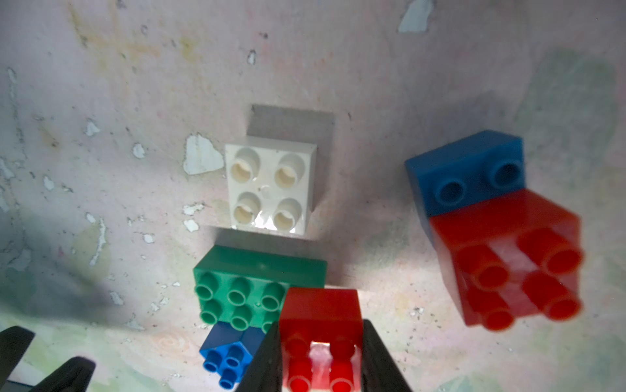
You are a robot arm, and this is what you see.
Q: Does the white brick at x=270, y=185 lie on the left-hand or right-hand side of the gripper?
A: Pretty sure it's left.
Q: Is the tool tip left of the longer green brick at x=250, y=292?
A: no
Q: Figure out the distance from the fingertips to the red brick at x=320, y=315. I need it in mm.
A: About 13 millimetres straight-line.
